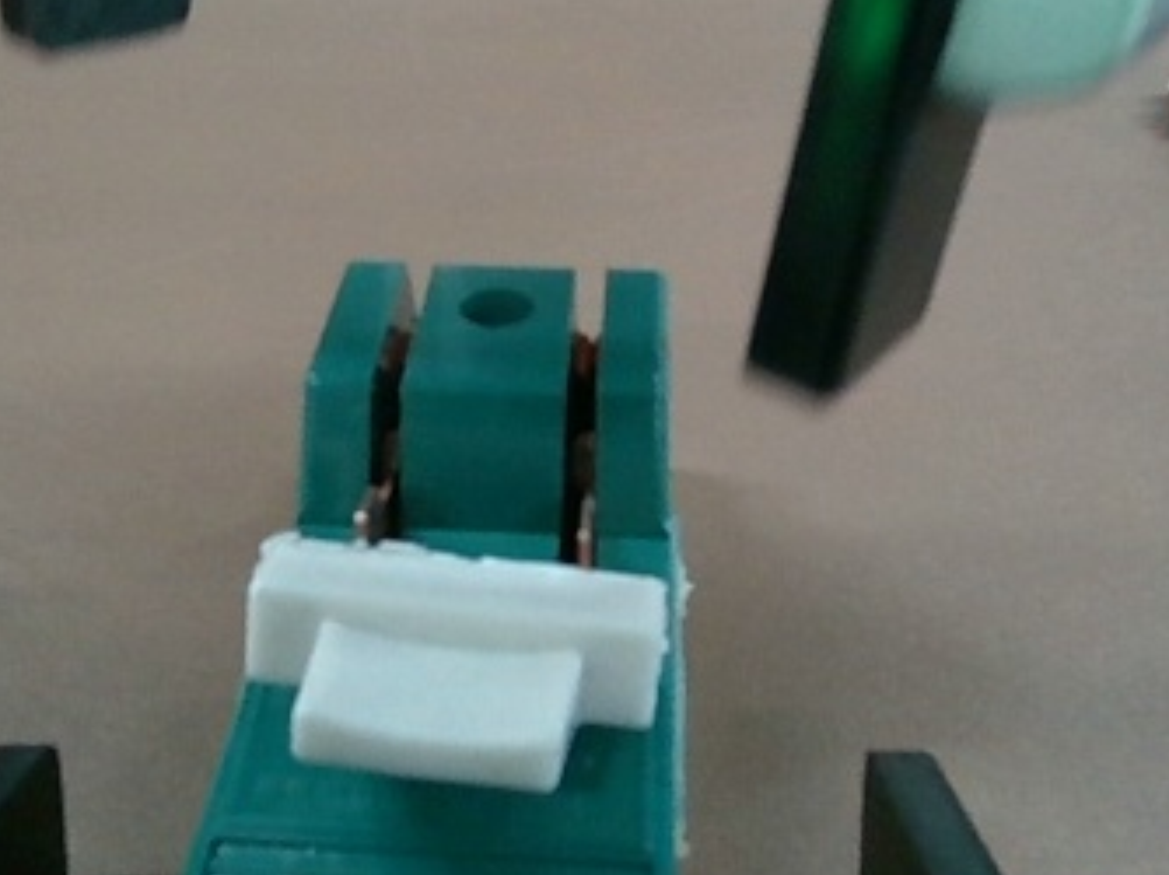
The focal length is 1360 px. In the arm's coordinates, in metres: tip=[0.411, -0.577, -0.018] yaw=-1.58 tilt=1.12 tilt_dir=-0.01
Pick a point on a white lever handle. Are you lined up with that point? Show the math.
White lever handle: at (456, 652)
Spot straight below the gripper: (464, 832)
Error right in the picture ≈ 0.002 m
Error up in the picture ≈ -0.020 m (measured in the arm's xy plane; from this camera angle, the point appears above the landing spot)
Picture right, in the arm's axes = (cos(yaw), sin(yaw)) = (cos(-1.58), sin(-1.58)) = (-0.009, -1.000)
Picture up, in the arm's axes = (-sin(yaw), cos(yaw)) = (1.000, -0.009)
Move = error right × picture right + error up × picture up = 0.002 × (-0.009, -1.000) + (-0.020) × (1.000, -0.009) = (-0.020, -0.002) m
Target = tip + move = (0.411, -0.577) + (-0.020, -0.002) = (0.391, -0.579) m
Distance to move = √((-0.020)² + (-0.002)²) = 0.02010 m
Lined up (within 0.02 m)? 0.02010 ≥ 0.02, so no
